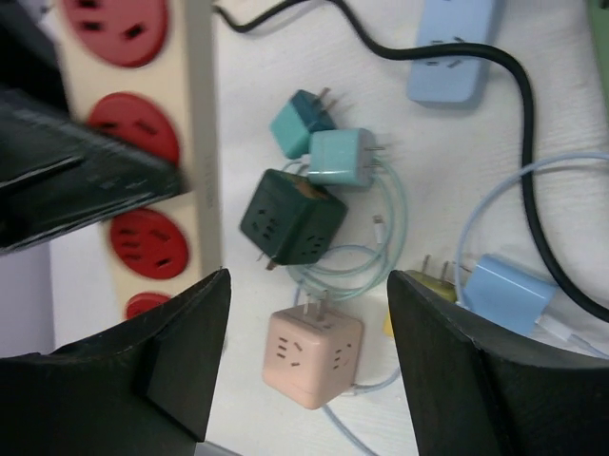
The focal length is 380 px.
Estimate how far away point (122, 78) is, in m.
0.128
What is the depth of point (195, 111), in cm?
13.5
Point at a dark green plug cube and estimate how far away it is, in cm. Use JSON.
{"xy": [290, 217], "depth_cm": 26.8}
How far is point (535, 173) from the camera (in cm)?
22.5
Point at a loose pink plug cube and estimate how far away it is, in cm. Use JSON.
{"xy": [313, 356], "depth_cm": 25.9}
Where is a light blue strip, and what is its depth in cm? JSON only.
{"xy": [444, 84], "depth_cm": 23.0}
